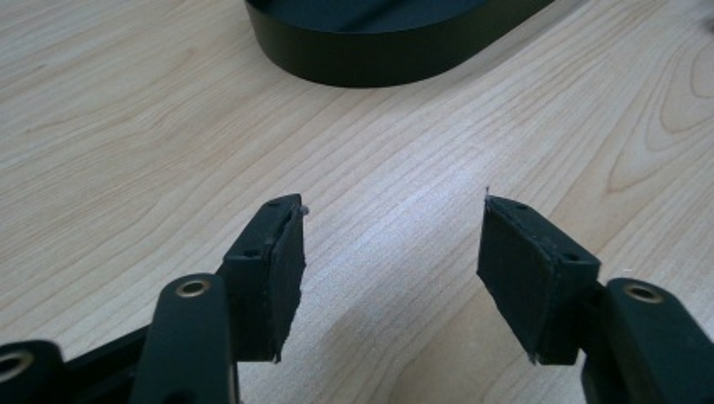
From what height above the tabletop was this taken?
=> It's 0.126 m up.
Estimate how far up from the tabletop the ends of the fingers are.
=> The tips are 0.027 m up.
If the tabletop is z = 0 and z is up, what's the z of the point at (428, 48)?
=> Its height is 0.017 m.
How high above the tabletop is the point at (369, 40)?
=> Its height is 0.026 m.
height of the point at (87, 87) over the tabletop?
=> Its height is 0.000 m.
